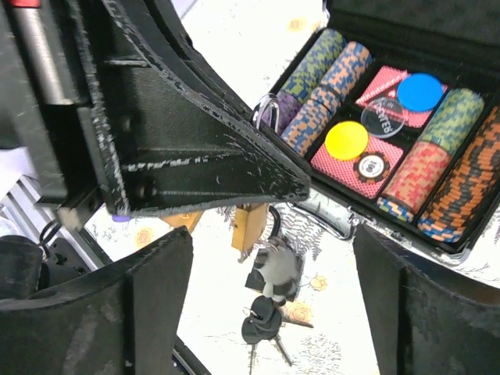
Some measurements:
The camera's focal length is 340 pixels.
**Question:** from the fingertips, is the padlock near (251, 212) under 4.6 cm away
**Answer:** yes

